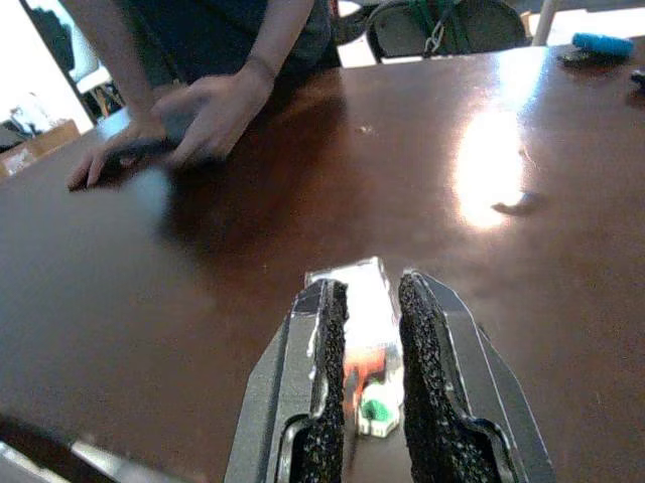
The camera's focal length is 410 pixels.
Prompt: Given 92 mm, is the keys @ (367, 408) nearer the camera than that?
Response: no

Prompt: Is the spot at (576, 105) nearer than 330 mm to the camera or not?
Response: no

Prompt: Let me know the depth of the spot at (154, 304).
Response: It's roughly 326 mm from the lens.

